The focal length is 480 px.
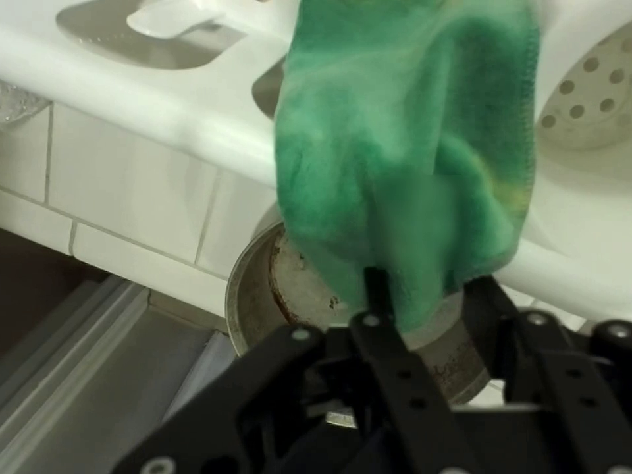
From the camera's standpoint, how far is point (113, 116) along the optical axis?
0.17m

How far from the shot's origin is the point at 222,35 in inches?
9.16

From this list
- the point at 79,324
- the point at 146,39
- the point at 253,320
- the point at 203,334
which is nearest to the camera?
the point at 146,39

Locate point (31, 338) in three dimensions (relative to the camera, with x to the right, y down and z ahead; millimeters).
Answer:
(-687, 247, 1206)

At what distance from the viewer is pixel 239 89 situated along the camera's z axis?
189 millimetres

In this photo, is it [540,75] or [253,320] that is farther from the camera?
[253,320]

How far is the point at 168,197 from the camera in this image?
0.32 meters

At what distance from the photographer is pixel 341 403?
4.79 inches

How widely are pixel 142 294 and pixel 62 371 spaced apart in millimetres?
361

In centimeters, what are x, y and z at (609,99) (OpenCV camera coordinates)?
(14.5, -6.8, 23.2)

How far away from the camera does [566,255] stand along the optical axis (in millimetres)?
172

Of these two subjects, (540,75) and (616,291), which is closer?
(540,75)

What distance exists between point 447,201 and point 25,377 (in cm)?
121.8

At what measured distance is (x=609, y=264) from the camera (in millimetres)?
175

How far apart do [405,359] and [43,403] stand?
1.19 metres

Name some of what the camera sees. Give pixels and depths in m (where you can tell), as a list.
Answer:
- metal pan (285, 276): 0.326 m
- rag (351, 118)

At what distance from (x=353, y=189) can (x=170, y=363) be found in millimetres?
1320

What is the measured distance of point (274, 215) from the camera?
31.3cm
